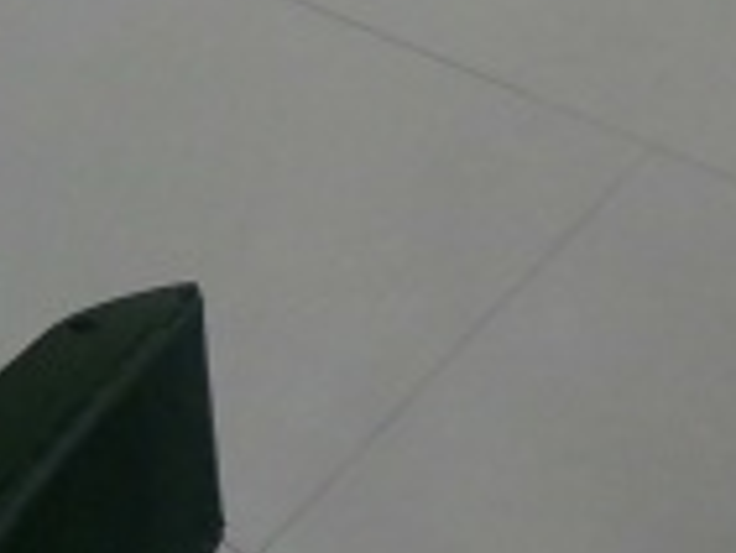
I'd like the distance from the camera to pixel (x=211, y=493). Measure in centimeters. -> Approx. 9.9 cm
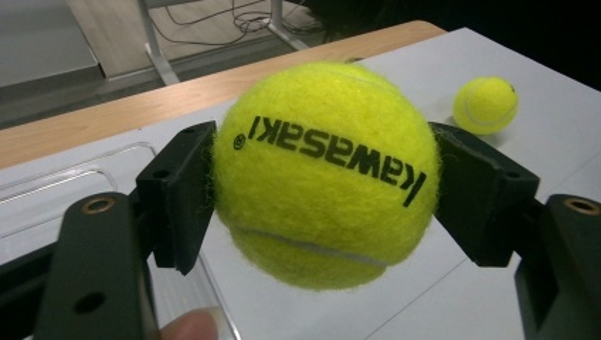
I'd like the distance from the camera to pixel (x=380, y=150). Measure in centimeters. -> Approx. 7.8 cm
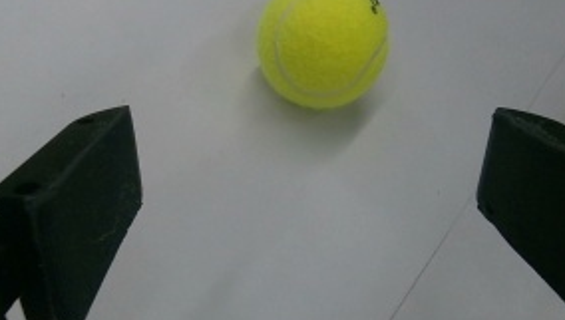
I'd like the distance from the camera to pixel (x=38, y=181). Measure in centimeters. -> Approx. 6.9 cm
